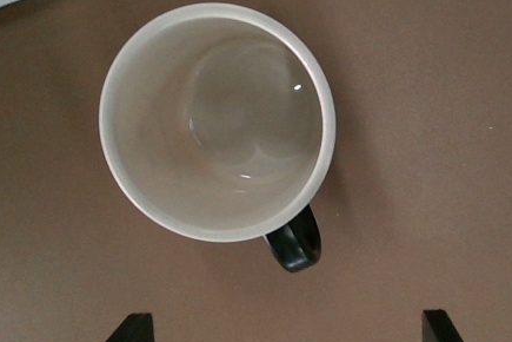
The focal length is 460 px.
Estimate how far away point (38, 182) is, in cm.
27.4
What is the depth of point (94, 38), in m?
0.261
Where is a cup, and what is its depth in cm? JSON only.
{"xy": [218, 107], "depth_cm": 26.5}
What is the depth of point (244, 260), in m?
0.277
